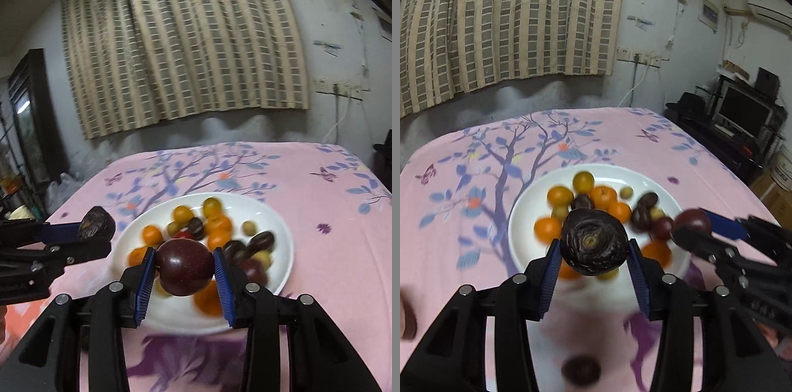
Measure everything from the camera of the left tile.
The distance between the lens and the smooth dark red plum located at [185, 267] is 3.9 inches.
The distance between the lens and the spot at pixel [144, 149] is 45.9 inches.
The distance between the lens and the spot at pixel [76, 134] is 47.9 inches.
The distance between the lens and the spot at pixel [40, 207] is 59.8 inches.
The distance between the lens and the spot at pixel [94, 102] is 36.6 inches.
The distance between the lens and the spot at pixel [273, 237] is 8.8 inches.
